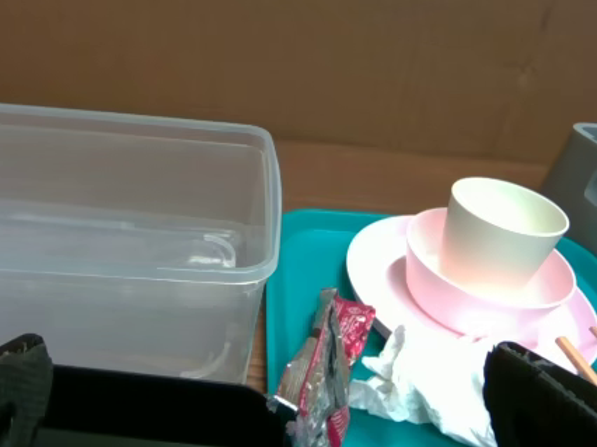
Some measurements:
<question>What forward distance along the gripper's pointing direction separates the fingertips from the bowl at (488, 314)?</question>
<answer>16.3 cm</answer>
<question>Is the teal tray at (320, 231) less than 81 cm from the gripper's fingertips? Write 1 for yes and 0 for no.</question>
<answer>1</answer>
<question>How should I move, left or right, to get my gripper in line with the bowl at (488, 314)?</question>
<answer>Right</answer>
